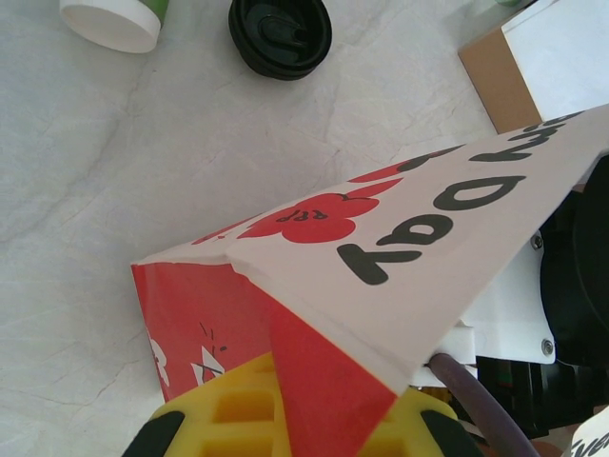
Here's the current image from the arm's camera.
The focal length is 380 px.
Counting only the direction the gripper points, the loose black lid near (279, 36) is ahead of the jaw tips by 30.4 cm.
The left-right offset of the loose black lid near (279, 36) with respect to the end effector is 1.8 cm to the left.
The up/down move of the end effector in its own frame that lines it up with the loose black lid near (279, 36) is 8.2 cm up.
